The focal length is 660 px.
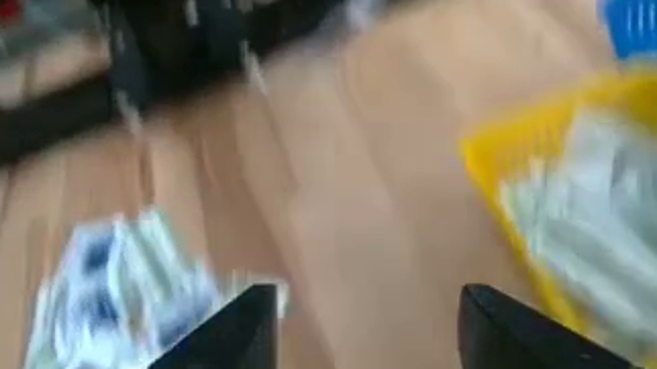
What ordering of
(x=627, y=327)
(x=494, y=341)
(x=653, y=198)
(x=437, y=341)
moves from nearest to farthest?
(x=494, y=341) → (x=627, y=327) → (x=653, y=198) → (x=437, y=341)

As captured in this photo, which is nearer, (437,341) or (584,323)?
(584,323)

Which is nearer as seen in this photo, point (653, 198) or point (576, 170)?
point (653, 198)

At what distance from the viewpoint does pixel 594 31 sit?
45.9 cm

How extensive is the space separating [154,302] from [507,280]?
0.206m

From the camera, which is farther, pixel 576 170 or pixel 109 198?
pixel 109 198

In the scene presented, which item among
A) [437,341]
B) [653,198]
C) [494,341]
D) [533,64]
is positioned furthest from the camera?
[533,64]

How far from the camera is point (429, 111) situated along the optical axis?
0.451 m

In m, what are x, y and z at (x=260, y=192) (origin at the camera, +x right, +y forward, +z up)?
(-0.046, 0.443, -0.006)

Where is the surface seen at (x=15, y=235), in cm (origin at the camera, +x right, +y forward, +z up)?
(-23.6, 48.9, -3.8)

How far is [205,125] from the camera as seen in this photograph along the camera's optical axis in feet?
1.690

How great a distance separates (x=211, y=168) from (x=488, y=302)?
0.398m

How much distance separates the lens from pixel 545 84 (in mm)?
438

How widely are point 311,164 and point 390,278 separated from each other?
11.7 cm

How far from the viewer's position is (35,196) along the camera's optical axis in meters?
0.516

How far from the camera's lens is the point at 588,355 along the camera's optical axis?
0.252ft

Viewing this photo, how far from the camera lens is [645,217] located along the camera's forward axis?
289 mm

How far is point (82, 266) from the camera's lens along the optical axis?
0.437 metres

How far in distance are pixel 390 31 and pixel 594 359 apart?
1.568 feet

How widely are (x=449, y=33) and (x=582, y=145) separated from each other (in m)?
0.196

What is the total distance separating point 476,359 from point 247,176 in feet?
1.225

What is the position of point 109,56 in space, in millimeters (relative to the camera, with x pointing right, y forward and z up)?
(-197, 586, 115)

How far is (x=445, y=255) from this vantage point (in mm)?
364
